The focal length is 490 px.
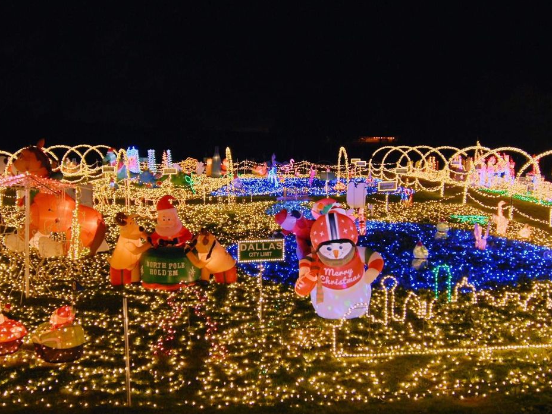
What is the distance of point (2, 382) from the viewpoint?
581cm

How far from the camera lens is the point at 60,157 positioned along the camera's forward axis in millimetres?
45774

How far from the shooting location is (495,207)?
794 inches

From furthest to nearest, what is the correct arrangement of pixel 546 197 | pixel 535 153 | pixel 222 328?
pixel 535 153 > pixel 546 197 > pixel 222 328

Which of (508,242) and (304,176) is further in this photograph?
(304,176)

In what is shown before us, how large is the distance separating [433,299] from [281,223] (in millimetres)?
3693

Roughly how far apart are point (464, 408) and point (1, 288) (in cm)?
832

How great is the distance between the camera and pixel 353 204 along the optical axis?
14769 mm

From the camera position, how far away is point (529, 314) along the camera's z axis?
8.06m

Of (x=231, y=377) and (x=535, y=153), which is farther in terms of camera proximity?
(x=535, y=153)

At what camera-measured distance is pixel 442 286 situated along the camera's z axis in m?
9.69

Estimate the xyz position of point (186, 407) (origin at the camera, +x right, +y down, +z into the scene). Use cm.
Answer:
(-98, 219, 538)

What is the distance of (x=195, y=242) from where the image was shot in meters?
8.99

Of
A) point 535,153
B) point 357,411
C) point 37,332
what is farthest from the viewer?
point 535,153

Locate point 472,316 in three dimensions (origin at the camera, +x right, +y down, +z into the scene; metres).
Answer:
(3.18, 1.76, 7.99)

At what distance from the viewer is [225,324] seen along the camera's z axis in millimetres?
7736

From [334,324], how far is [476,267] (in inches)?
196

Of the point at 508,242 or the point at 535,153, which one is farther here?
the point at 535,153

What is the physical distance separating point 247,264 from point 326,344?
4.82m

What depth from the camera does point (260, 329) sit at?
7512 mm

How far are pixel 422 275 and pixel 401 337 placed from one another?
351cm

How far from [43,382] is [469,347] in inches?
218

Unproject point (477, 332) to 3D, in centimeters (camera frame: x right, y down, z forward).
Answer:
(299, 186, 734)
